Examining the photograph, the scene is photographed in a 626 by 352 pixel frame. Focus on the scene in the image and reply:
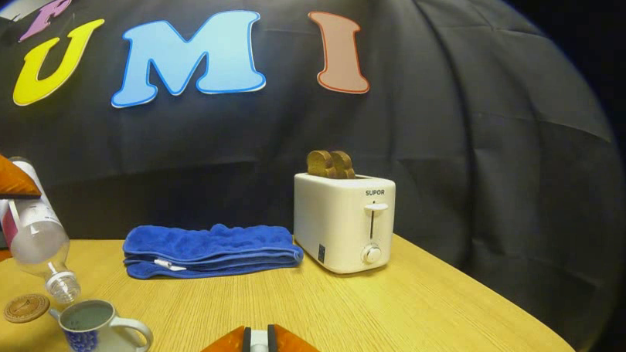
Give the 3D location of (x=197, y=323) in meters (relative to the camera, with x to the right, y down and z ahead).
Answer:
(-0.129, 0.193, 0.218)

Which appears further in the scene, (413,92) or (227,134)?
(413,92)

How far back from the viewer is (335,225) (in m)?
0.38

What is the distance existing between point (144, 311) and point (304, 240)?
34.0 centimetres

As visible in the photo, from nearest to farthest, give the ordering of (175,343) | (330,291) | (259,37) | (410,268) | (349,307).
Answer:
1. (175,343)
2. (349,307)
3. (330,291)
4. (410,268)
5. (259,37)

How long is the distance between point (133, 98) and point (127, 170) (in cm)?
20.9

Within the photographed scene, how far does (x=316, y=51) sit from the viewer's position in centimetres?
61.0

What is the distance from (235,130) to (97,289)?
0.47m

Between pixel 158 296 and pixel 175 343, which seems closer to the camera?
pixel 175 343

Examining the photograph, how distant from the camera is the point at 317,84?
61.3 cm

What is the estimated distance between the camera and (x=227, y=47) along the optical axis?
1.752 feet

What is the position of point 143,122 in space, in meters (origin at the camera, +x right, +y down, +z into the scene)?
(-0.384, -0.168, 0.479)

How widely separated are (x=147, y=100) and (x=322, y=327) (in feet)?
2.06

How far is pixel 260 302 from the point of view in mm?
285

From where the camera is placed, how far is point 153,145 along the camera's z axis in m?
0.49

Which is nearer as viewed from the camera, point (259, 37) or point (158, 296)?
point (158, 296)

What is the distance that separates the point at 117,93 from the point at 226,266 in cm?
55.0

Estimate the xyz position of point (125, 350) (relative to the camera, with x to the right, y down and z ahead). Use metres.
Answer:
(-0.153, 0.163, 0.113)

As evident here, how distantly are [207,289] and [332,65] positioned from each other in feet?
2.18

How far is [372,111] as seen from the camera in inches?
26.26

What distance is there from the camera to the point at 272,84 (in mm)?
575

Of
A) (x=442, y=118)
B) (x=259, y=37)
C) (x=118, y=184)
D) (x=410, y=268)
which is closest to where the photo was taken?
(x=410, y=268)

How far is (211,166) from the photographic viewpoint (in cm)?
54.0
